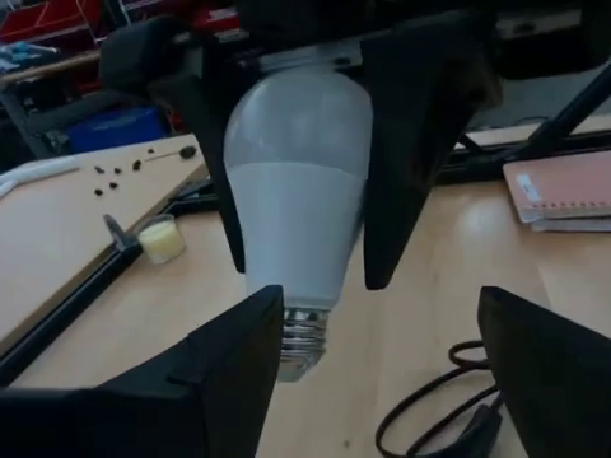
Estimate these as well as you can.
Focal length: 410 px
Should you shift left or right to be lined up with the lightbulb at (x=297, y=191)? left
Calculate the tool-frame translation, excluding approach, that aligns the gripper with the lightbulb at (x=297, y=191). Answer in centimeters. left 2.5 / up 2.3
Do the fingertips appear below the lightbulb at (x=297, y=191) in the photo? yes
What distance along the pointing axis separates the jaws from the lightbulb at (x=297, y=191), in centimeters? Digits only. 3.0
